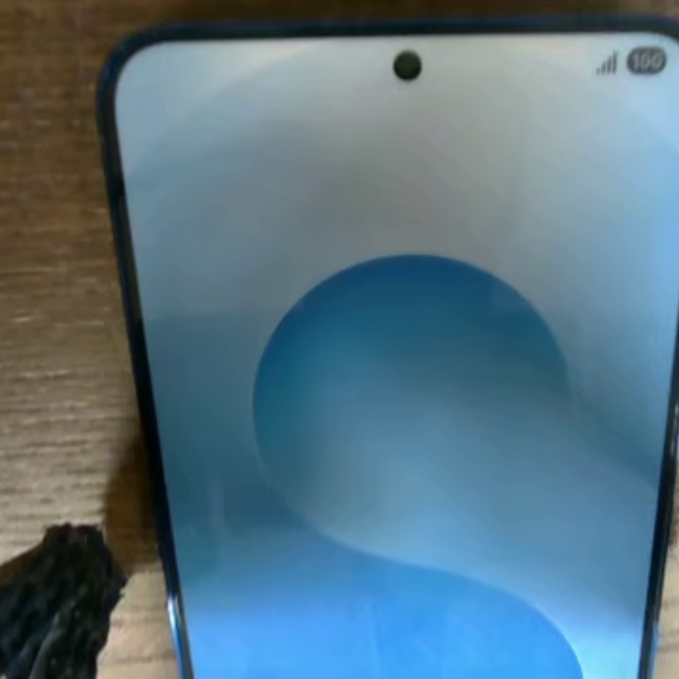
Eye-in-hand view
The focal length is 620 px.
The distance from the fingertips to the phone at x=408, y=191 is 6 cm.
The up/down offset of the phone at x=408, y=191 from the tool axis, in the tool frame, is 5 cm up.
